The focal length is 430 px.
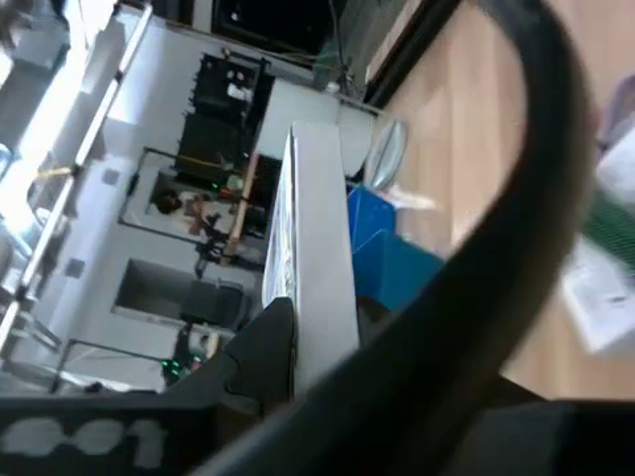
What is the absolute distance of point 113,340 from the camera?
387.6 centimetres

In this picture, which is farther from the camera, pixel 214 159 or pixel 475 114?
pixel 214 159

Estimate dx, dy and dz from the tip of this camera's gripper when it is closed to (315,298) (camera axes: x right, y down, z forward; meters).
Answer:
(-0.003, -0.007, -0.015)

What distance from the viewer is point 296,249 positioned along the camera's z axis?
0.338ft

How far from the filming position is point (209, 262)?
3938 mm

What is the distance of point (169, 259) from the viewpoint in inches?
161.72

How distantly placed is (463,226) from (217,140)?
4012 millimetres

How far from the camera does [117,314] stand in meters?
3.94

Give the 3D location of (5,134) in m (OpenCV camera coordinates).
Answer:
(-2.359, -0.787, 3.071)

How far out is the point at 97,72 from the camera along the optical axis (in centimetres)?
398.2

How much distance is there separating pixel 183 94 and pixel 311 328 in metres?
4.66

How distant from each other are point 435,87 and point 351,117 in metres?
0.11

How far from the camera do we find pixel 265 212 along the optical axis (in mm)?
3563

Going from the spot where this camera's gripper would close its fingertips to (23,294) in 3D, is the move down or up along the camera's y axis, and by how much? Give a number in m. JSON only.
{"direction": "down", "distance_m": 0.482}

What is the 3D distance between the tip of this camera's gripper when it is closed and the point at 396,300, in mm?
274

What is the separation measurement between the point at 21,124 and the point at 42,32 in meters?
0.84

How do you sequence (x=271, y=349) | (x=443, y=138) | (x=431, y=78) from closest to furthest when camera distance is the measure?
1. (x=271, y=349)
2. (x=443, y=138)
3. (x=431, y=78)

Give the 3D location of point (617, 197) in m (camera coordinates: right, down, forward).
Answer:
(0.142, -0.019, 0.213)

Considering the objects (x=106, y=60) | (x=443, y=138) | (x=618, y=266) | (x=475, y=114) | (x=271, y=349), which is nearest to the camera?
(x=271, y=349)

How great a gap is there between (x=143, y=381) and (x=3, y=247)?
1717 mm

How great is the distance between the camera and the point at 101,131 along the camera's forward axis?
12.991 feet

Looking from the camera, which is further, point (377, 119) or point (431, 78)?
point (377, 119)

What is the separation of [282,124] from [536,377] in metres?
0.40

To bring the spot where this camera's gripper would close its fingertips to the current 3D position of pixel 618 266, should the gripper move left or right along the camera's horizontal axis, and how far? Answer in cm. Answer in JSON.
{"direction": "right", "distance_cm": 13.2}

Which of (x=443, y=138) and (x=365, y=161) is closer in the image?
(x=443, y=138)

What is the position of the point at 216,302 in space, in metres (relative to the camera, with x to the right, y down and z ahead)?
(-1.014, 0.640, 4.213)

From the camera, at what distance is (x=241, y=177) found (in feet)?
12.33
